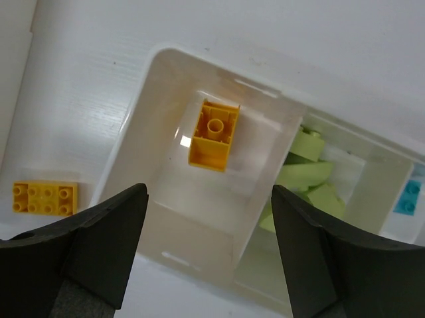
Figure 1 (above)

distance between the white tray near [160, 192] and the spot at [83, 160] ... 0.086 metres
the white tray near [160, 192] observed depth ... 0.262 metres
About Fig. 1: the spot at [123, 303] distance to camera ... 0.274 metres
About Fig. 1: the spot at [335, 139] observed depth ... 0.217 metres
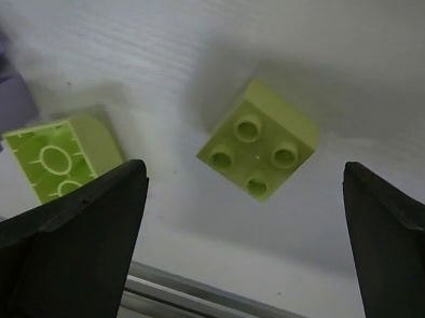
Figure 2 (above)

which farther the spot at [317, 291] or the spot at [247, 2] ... The spot at [317, 291]
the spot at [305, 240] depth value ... 0.188 metres
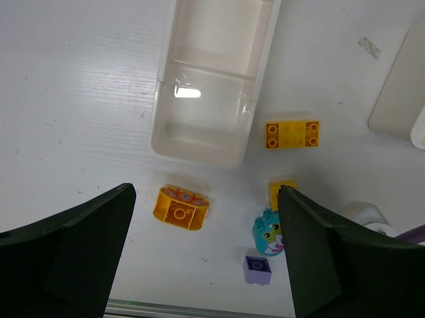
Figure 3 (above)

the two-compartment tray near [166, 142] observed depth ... 0.301 metres
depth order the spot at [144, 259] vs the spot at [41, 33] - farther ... The spot at [144, 259]
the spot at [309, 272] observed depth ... 0.094 metres
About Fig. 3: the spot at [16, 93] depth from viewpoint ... 0.304 metres
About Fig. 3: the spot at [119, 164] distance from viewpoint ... 0.326 metres
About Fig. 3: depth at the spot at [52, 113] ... 0.310 metres
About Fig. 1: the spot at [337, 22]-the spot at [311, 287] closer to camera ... The spot at [311, 287]
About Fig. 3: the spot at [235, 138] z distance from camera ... 0.317 metres
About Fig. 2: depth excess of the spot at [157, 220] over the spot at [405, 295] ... 0.116 metres
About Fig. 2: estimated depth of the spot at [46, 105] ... 0.183 metres
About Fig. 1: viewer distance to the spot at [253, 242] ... 0.252 metres
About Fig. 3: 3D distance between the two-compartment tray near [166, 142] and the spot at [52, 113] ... 0.144 metres
